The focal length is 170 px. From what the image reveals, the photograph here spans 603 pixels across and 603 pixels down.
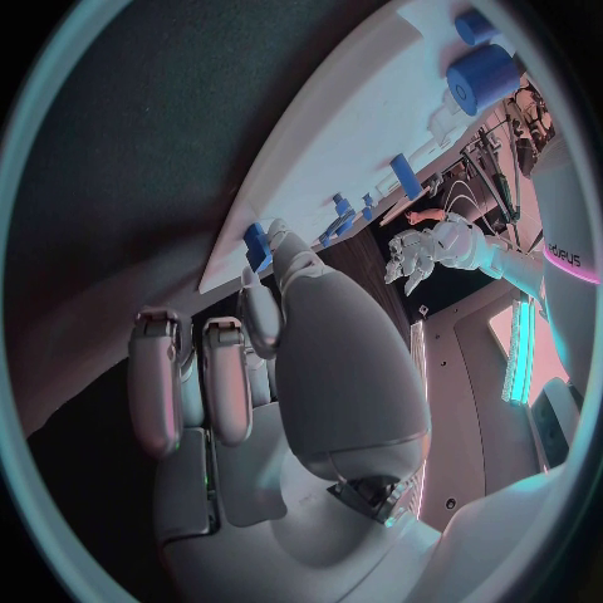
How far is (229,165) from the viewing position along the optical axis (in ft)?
0.217

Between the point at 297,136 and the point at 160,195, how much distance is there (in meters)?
0.061

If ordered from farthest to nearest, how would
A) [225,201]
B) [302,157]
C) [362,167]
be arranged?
1. [362,167]
2. [225,201]
3. [302,157]

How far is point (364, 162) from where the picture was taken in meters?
0.103

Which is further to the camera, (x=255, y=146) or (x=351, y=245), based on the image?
(x=351, y=245)

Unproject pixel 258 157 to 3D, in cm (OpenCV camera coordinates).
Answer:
(-1.9, -5.7, 7.1)

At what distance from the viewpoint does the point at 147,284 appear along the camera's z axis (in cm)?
9.1

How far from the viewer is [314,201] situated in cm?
12.2

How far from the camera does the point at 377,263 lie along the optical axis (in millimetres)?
2287

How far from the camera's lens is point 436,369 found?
1.611m

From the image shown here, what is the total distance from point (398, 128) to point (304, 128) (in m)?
0.077

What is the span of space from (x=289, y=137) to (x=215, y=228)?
0.067 metres

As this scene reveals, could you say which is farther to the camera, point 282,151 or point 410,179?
point 410,179

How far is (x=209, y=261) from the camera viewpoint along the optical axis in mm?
128

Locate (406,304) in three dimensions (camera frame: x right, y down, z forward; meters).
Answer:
(2.072, 0.054, 2.810)

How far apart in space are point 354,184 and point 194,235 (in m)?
0.138

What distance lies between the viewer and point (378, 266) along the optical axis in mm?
2258

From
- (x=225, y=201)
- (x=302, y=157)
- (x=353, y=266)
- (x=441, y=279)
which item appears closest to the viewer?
(x=302, y=157)

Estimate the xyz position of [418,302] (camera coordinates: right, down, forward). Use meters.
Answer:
(2.288, 0.016, 2.690)

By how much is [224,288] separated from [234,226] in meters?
0.140

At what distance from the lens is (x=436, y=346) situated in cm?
192.2

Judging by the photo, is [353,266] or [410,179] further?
[353,266]
